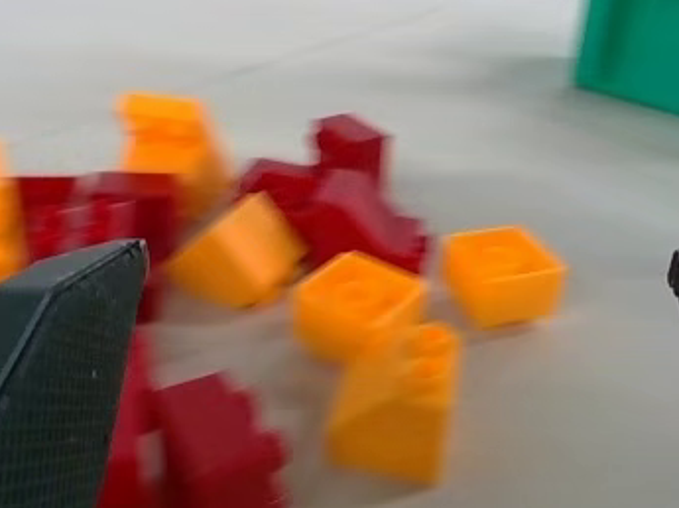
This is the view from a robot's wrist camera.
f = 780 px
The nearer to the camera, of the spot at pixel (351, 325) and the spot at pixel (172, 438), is the spot at pixel (172, 438).
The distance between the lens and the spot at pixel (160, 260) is 0.277 m.
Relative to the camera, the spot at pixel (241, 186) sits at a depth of 0.304 m.
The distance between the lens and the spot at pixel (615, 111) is 0.475 m.
